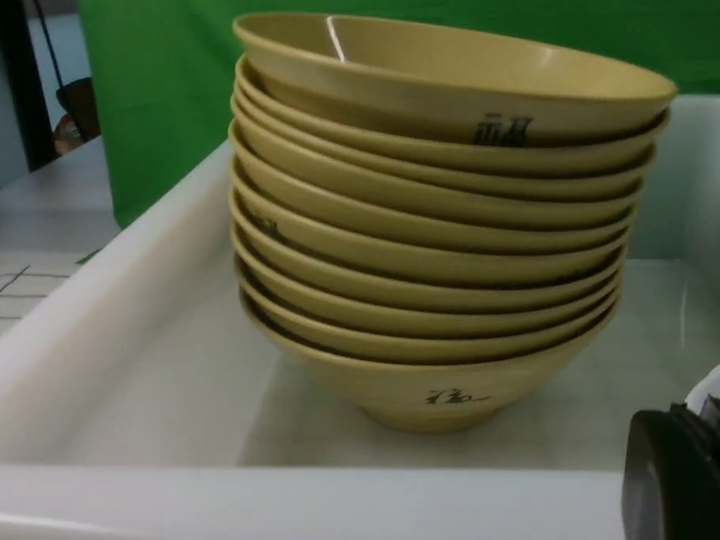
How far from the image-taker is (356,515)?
157 millimetres

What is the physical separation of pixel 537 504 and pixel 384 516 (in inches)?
1.34

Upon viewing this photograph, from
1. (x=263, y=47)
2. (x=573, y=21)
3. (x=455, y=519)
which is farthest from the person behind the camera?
(x=573, y=21)

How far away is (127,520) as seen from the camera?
160mm

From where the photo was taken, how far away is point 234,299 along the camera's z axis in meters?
0.404

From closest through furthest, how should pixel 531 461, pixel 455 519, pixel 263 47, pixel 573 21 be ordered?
1. pixel 455 519
2. pixel 263 47
3. pixel 531 461
4. pixel 573 21

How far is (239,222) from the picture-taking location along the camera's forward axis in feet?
1.169

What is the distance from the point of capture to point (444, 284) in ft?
1.014

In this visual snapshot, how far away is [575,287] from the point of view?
323 millimetres

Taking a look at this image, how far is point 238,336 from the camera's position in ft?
1.340

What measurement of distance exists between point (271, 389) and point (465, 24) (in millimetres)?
352

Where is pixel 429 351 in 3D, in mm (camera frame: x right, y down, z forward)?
(31, 37, 320)

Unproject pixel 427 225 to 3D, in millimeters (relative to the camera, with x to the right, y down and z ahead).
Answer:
(28, -19, 296)

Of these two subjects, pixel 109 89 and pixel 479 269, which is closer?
pixel 479 269

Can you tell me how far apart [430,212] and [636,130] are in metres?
0.103

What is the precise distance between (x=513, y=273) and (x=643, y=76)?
15.4cm

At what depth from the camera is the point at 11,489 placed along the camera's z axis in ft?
0.560

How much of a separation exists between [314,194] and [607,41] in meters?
0.397

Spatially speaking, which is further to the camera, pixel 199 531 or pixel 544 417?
pixel 544 417

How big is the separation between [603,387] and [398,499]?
0.322m

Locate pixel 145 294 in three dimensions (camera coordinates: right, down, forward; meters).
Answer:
(-0.089, 0.010, 0.306)

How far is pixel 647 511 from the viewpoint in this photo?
101mm

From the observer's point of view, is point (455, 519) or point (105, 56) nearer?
point (455, 519)
